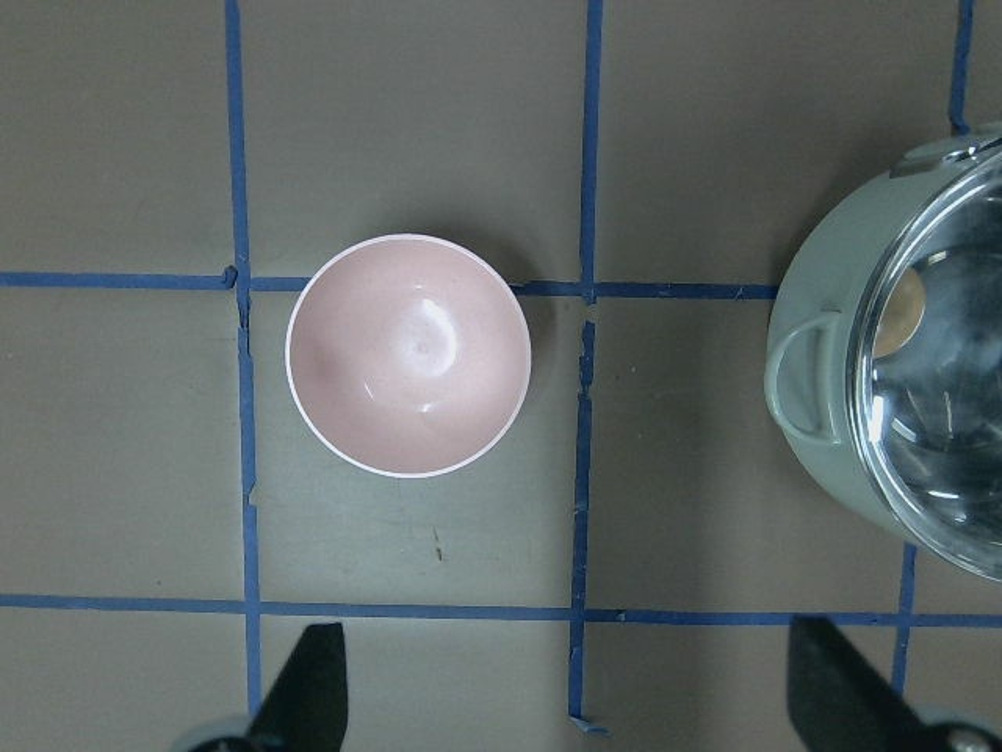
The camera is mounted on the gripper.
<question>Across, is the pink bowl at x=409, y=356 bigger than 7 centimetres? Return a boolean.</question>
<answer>True</answer>
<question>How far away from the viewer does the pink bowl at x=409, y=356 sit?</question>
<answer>Its depth is about 501 millimetres.</answer>
